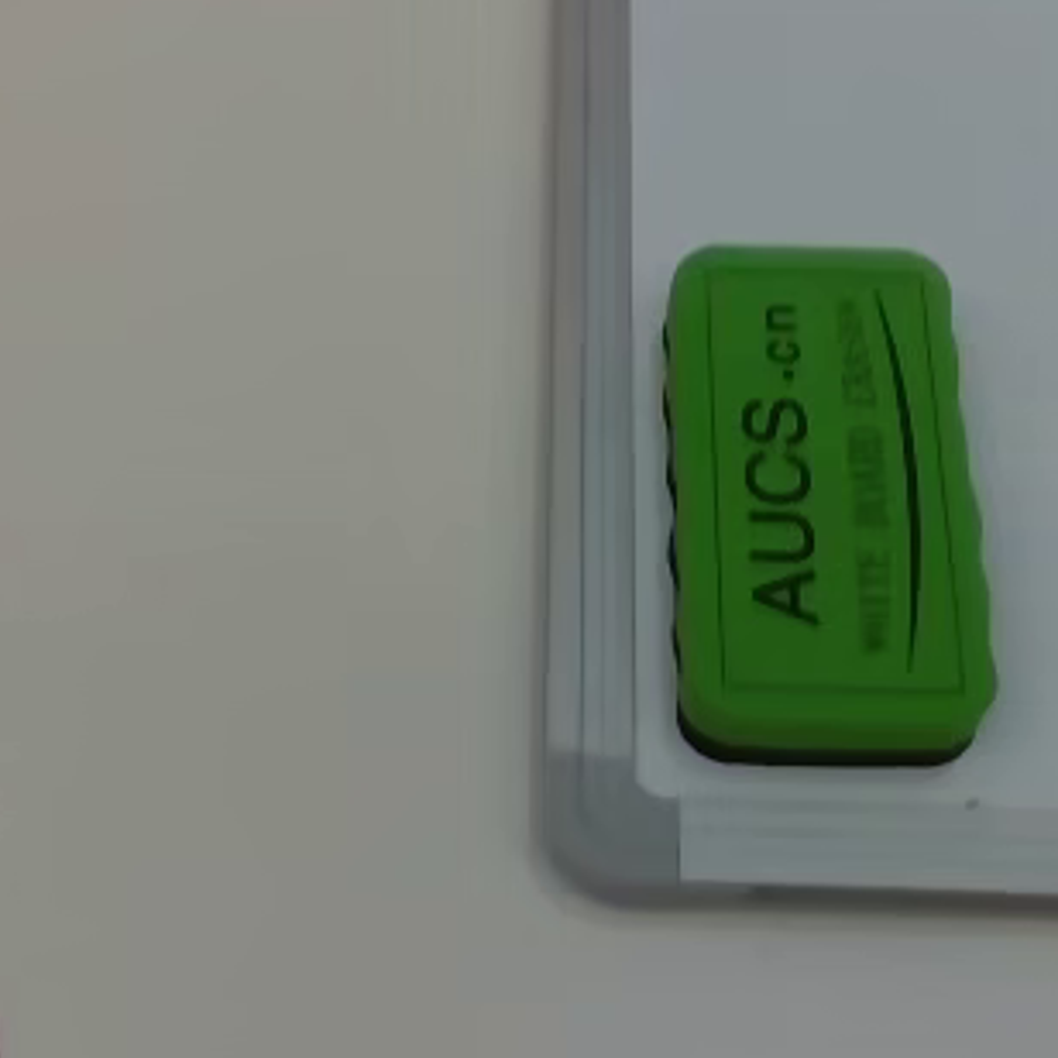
From the viewpoint of this photo, the eraser is 0.401 m away.
From the image, the width of the eraser is estimated at 0.059 m.
